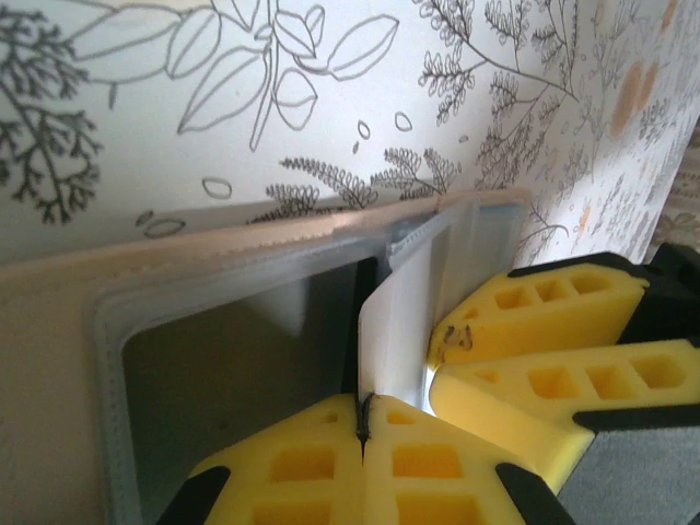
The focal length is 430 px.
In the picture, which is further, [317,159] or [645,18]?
[645,18]

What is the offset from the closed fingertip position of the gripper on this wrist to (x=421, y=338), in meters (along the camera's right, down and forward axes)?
(0.018, -0.012, 0.031)

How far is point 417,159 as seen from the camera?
0.105m

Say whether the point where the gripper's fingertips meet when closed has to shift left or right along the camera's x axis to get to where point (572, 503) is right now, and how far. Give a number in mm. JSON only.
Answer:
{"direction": "right", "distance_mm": 49}

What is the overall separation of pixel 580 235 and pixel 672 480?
0.625 ft

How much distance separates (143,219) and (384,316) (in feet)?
0.176

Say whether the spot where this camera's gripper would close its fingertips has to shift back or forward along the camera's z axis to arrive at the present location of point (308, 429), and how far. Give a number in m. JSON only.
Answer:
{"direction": "back", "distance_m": 0.019}

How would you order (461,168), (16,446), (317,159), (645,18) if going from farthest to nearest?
(645,18) > (461,168) > (317,159) > (16,446)

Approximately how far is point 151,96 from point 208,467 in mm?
53

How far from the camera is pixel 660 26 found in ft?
0.745

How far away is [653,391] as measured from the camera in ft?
0.305

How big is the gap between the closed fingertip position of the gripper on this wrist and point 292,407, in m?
0.017

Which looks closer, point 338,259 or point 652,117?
point 338,259

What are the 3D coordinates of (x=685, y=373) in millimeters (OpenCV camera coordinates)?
(75, 25, 95)

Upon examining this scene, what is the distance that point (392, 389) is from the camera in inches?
4.30

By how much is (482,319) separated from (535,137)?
0.244 ft

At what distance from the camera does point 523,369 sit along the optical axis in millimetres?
107

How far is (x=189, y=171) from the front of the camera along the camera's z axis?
6.3 cm

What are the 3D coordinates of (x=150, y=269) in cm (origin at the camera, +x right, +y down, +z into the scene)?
(-3.0, 0.1, 6.4)

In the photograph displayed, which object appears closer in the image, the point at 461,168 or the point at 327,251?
the point at 327,251

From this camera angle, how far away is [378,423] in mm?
76

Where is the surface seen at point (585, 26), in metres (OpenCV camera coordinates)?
(0.085, -0.086, 0.154)

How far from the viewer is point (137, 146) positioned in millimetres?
57

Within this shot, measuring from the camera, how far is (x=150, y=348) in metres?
0.067

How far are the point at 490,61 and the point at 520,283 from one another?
0.223 feet

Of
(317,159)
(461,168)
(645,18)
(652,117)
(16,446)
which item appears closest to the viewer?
(16,446)

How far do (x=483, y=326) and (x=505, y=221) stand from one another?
48mm
